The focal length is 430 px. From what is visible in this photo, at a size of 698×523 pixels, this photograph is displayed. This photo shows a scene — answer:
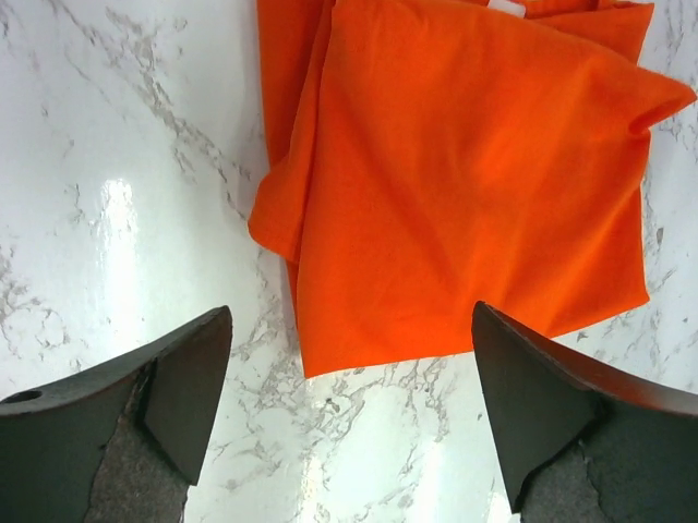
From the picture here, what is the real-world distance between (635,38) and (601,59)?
61mm

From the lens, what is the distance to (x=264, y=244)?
0.716 ft

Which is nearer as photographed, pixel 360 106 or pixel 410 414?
pixel 360 106

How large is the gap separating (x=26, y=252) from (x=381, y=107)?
0.589 feet

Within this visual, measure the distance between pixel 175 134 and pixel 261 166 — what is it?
0.144 ft

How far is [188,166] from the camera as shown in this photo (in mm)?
214

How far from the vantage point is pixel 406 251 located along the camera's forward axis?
0.739 feet

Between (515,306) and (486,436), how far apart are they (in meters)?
0.135

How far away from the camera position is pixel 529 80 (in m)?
0.211

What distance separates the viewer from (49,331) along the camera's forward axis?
0.699 ft

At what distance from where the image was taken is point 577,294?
10.67 inches

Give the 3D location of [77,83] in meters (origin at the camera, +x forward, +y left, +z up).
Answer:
(0.190, 0.125, 0.081)

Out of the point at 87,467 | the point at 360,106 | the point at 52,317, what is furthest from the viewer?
the point at 52,317

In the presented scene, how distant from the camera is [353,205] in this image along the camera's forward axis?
21.0 cm

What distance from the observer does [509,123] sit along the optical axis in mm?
217

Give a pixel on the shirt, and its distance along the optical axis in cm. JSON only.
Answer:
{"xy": [469, 185], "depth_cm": 22.0}

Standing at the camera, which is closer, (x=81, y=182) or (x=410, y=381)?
(x=81, y=182)

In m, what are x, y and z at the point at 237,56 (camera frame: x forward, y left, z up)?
(0.207, 0.058, 0.101)
